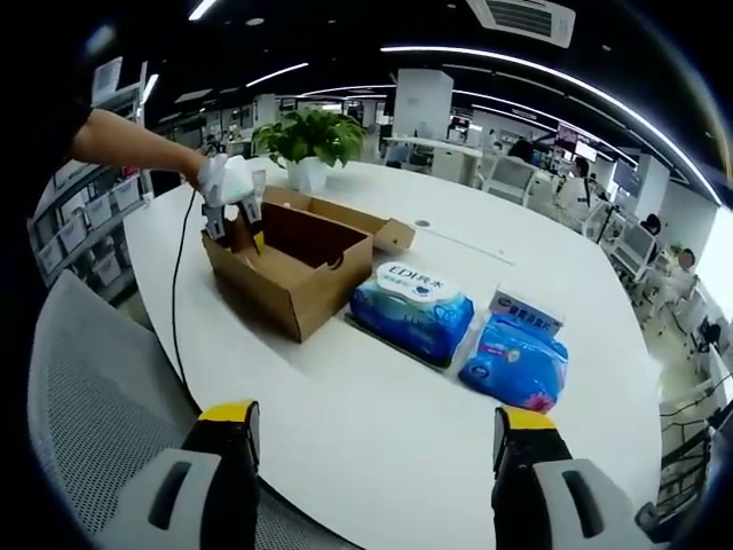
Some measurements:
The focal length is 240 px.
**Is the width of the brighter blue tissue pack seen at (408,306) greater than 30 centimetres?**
no

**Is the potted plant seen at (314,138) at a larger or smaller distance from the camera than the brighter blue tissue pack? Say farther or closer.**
farther

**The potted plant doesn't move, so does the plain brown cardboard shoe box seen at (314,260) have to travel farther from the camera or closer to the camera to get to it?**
farther

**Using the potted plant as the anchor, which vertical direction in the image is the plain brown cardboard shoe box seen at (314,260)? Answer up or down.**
down

